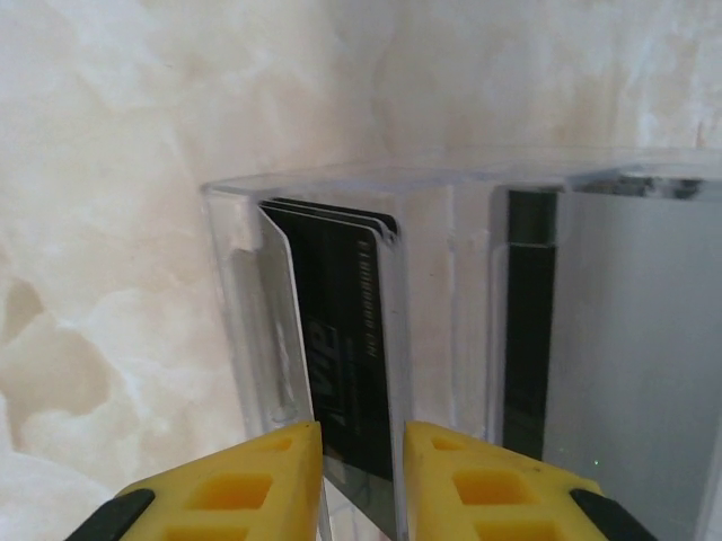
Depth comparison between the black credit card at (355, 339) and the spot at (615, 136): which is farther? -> The spot at (615, 136).
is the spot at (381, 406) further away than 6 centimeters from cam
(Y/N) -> Y.
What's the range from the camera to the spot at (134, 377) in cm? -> 12.6 centimeters.
